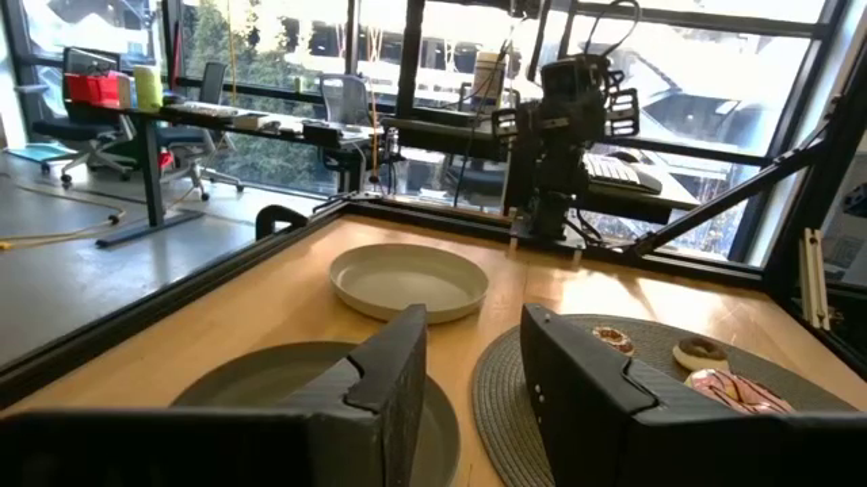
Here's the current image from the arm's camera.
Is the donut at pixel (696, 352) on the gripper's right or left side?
I'm going with right.
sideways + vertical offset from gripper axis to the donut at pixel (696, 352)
Go 0.251 m to the right and 0.194 m down.
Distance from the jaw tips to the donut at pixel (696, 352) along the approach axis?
Looks like 0.282 m.
